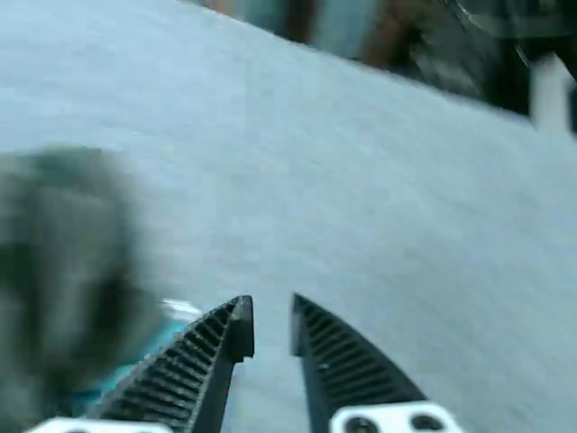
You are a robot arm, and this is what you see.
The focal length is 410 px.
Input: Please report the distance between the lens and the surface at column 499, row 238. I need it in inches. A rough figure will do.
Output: 12 inches
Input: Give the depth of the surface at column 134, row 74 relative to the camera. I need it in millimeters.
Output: 302 millimeters
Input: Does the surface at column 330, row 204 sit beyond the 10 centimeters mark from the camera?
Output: Yes
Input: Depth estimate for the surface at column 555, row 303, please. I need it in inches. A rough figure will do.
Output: 12 inches
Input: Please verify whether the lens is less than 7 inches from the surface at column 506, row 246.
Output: No
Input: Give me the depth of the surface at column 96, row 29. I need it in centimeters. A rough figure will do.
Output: 31 centimeters
